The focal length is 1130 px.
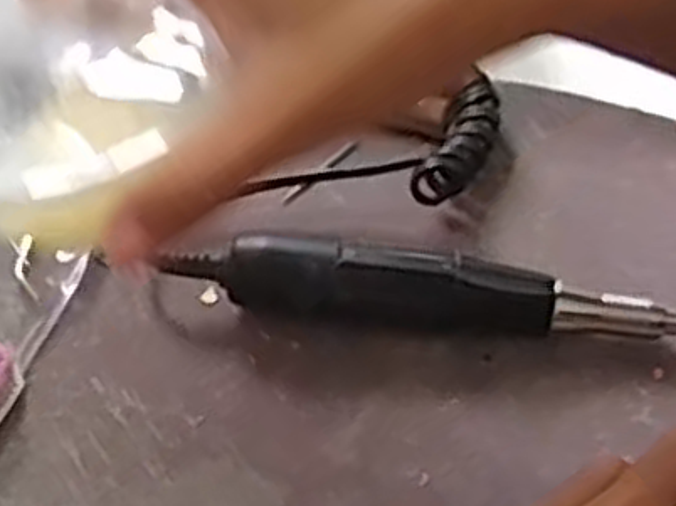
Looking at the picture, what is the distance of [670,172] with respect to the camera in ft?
1.446

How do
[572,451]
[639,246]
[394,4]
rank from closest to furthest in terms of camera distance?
1. [394,4]
2. [572,451]
3. [639,246]

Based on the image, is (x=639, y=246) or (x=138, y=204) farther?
(x=639, y=246)

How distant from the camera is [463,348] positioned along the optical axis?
0.382 metres

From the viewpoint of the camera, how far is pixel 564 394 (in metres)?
0.370

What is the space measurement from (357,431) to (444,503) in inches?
1.41

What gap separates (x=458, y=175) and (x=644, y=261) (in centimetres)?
7.1

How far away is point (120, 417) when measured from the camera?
363 millimetres

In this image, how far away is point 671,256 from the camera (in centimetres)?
41.4

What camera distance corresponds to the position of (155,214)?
279mm

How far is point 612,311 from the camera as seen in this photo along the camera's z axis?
0.378m

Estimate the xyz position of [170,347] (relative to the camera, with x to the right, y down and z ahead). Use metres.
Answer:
(-0.057, 0.032, 0.383)

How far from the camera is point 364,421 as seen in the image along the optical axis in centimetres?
36.4

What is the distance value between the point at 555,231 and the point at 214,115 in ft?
0.596

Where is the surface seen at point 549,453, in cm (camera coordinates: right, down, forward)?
(6.5, 6.2, 35.7)

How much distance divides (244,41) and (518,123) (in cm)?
19.5

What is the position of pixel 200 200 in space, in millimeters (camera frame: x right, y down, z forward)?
(-34, -13, 280)

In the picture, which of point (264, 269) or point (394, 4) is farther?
point (264, 269)

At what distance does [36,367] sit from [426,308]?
0.435 ft

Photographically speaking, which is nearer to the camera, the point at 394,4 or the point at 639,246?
the point at 394,4

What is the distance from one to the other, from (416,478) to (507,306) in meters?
0.064

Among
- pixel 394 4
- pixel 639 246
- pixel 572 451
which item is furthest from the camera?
pixel 639 246

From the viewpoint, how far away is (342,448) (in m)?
0.357
